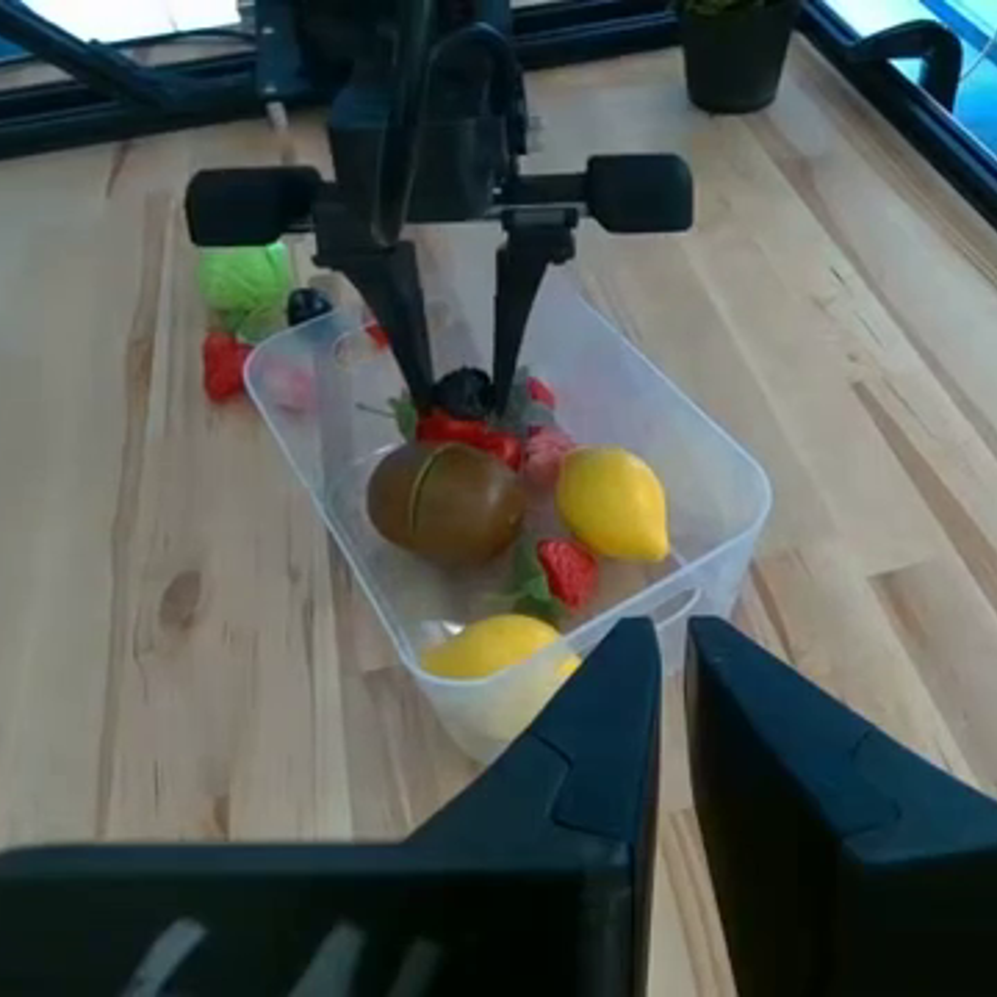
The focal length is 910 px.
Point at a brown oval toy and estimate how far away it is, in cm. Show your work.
Pixel: (444, 494)
Edges: (374, 468), (516, 533)
Size in pixels = √((516 - 374)² + (533 - 468)²) = 156 px
Physical size ≈ 6.3 cm
Depth = focal length × physical size / size in pixels = 910 × 6.3 / 156 = 36.8 cm
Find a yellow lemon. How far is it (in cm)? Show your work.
Pixel: (610, 488)
Edges: (613, 447), (613, 558)
Size in pixels = 558 - 447 = 111 px
Physical size ≈ 4.1 cm
Depth = focal length × physical size / size in pixels = 910 × 4.1 / 111 = 33.6 cm
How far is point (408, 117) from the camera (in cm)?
27.6
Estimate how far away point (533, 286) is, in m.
0.36
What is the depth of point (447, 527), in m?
0.35
